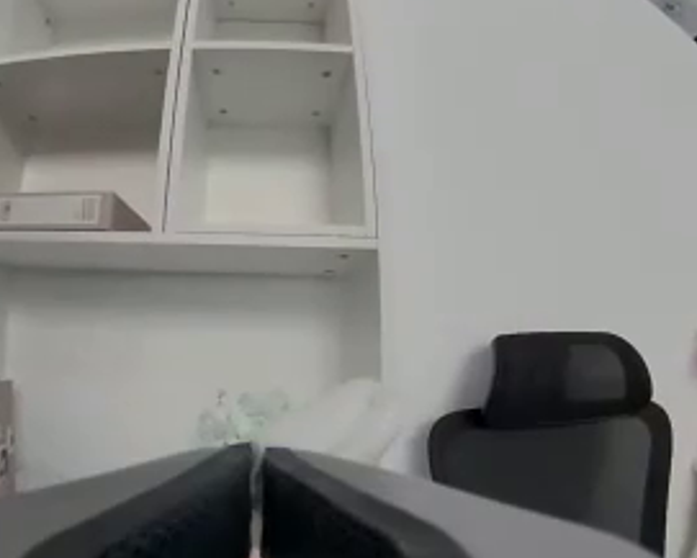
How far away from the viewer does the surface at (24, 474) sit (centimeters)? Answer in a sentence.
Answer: The surface at (24, 474) sits about 56.3cm away.
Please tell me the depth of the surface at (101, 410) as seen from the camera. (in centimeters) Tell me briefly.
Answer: Roughly 62.5cm.
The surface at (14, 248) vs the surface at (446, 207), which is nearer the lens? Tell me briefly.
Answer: the surface at (14, 248)
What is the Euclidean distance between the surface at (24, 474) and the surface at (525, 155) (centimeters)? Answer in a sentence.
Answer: It comes to 132.0cm.
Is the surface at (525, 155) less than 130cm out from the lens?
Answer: yes
